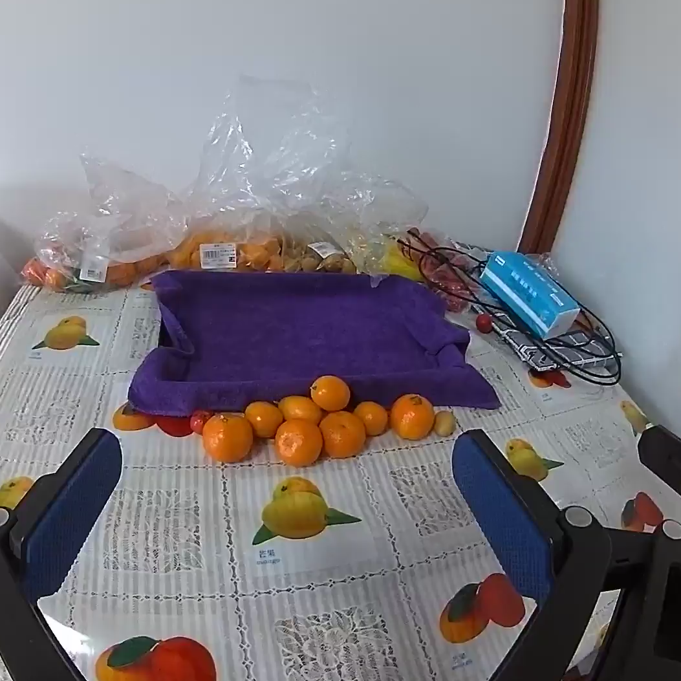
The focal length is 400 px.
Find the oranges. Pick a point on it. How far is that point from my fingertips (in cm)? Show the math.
Where the fingertips would meet: pixel (287, 421), depth ≈ 13.1 cm
Oranges: pixel (308, 426), depth ≈ 32.9 cm
Forward = object depth - fingertip depth = 32.9 - 13.1 = 19.8 cm
Right of the fingertips ≈ 1.7 cm
Down from the fingertips ≈ 5.7 cm
Straight-line distance = sqrt(forward^2 + right^2 + down^2) = sqrt(19.8^2 + 1.7^2 + 5.7^2) = 20.7 cm
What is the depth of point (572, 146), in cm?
59.5
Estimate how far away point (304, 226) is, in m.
0.566
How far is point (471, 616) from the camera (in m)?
0.213
